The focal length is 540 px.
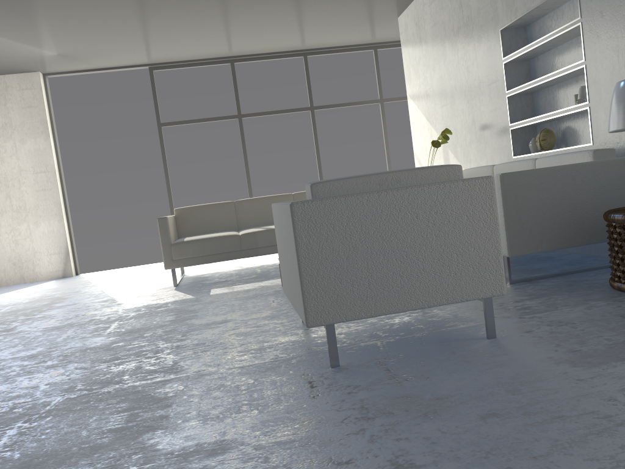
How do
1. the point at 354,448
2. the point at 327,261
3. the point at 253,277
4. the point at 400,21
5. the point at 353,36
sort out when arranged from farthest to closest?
the point at 353,36, the point at 400,21, the point at 253,277, the point at 327,261, the point at 354,448

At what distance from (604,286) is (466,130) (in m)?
2.66

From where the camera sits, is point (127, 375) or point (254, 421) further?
point (127, 375)

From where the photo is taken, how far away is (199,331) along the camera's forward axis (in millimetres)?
2748

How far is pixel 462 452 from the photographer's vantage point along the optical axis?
1201 millimetres

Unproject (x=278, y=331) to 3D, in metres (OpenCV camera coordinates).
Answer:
(-0.16, 0.45, 2.52)

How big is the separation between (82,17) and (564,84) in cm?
416

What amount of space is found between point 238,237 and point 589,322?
10.1ft

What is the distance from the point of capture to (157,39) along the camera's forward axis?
588 cm

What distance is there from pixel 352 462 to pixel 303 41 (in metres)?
6.21

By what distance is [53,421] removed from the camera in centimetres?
173

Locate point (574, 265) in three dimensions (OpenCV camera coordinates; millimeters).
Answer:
(1535, 181, 3170)

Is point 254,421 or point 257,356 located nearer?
point 254,421

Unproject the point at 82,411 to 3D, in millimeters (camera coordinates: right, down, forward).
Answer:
(-762, 586, 1789)

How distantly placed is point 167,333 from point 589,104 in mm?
2786

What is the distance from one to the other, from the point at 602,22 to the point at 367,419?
2.79 metres

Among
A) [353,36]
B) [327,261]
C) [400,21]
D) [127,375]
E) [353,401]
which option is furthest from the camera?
[353,36]

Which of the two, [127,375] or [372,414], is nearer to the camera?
[372,414]

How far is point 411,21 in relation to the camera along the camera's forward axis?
19.2 ft

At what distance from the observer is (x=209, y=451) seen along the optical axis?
1374 millimetres

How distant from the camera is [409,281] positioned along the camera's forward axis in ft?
6.27

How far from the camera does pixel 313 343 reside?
2.24 metres

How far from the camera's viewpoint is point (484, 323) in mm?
2205
